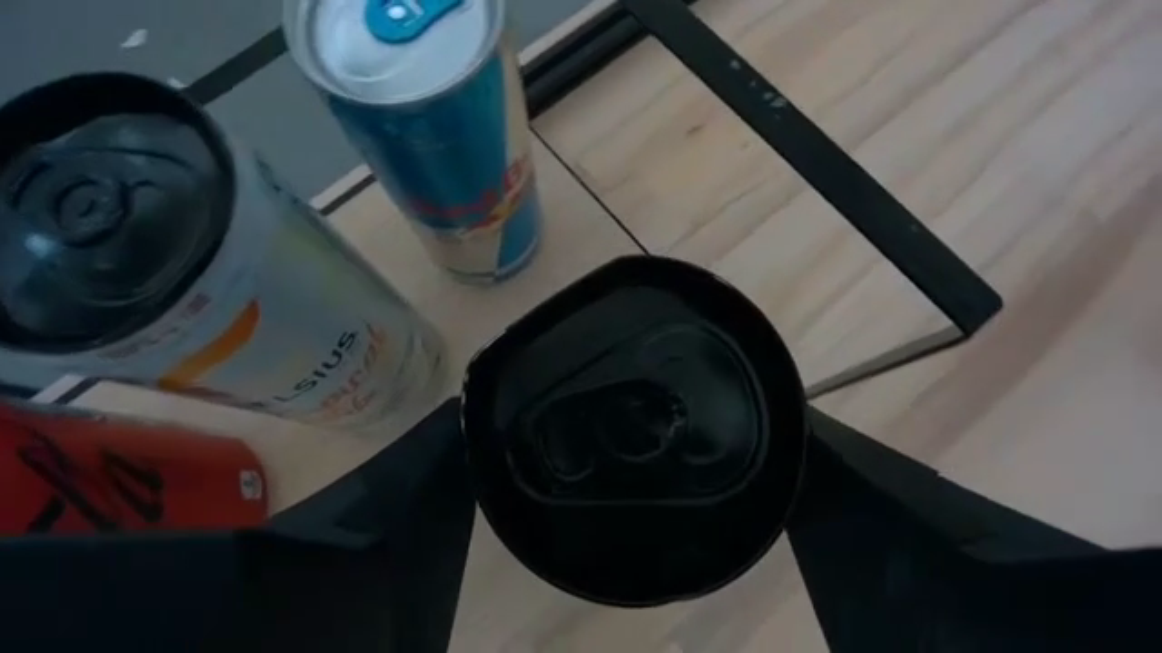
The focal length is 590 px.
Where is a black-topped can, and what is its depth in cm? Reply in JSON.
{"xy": [187, 287], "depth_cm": 10.1}
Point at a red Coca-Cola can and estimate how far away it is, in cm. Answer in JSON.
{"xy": [102, 472], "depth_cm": 15.6}
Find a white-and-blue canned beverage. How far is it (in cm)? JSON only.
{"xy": [409, 60], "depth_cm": 13.6}
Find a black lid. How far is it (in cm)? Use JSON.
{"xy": [115, 156], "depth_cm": 10.6}
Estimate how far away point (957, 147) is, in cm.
32.8
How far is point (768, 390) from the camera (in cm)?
9.2
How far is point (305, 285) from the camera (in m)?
0.130
